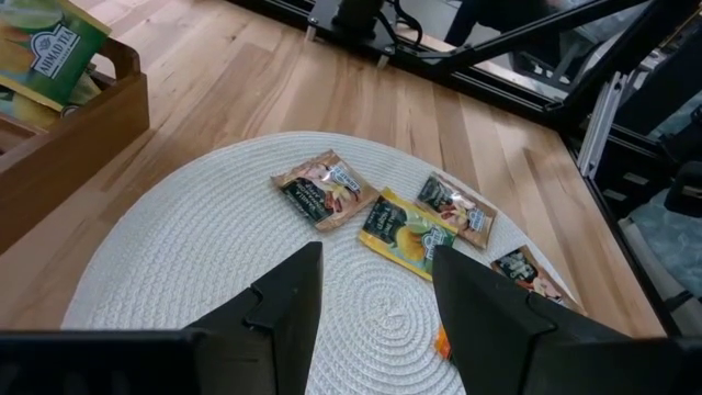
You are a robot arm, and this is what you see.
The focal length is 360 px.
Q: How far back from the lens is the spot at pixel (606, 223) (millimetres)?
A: around 432 millimetres
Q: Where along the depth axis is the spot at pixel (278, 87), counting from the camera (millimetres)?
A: around 384 millimetres
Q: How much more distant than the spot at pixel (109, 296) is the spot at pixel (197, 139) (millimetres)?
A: around 102 millimetres
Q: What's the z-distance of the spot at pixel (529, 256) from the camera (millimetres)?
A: around 333 millimetres
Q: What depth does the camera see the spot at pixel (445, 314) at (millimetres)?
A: around 96 millimetres
